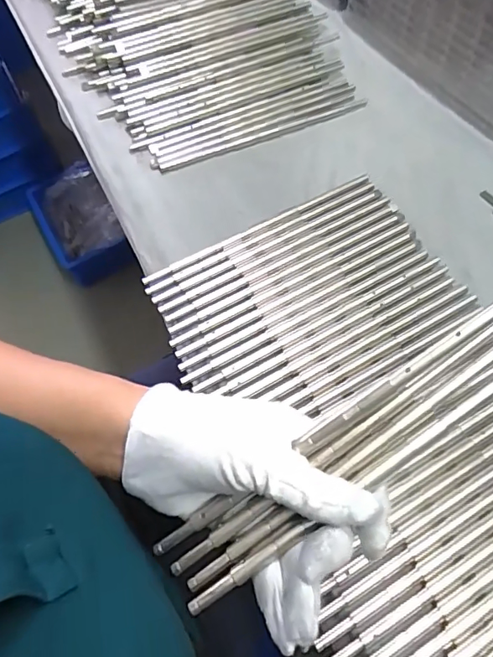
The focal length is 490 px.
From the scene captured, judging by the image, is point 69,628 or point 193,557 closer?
point 69,628

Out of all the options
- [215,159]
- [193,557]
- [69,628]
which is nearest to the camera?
[69,628]

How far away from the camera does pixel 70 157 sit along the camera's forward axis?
148.2 centimetres

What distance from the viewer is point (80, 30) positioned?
536mm

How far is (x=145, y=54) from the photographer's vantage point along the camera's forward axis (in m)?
0.49

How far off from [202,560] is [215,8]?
1.732 ft

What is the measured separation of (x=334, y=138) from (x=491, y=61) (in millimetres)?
146

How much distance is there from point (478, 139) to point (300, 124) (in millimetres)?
168

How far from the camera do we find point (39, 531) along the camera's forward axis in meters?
0.21

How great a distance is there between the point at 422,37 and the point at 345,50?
0.08m

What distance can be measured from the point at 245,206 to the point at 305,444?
240 millimetres

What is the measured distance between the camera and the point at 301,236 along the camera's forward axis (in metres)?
0.40

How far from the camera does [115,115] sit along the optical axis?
0.48 meters

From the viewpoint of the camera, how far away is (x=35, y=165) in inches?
50.10

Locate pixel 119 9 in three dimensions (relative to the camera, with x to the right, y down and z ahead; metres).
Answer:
(-0.139, -0.349, 0.505)

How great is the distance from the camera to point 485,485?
30.9 centimetres

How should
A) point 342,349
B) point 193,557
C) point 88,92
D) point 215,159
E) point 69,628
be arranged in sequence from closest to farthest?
point 69,628 < point 193,557 < point 342,349 < point 215,159 < point 88,92

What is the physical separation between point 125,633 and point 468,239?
351mm

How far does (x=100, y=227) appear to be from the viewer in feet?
3.93

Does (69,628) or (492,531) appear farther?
(492,531)

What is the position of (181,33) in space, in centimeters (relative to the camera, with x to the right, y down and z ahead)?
(-6.9, -31.4, 49.4)

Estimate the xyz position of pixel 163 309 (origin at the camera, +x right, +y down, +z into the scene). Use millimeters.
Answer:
(-65, -16, 382)
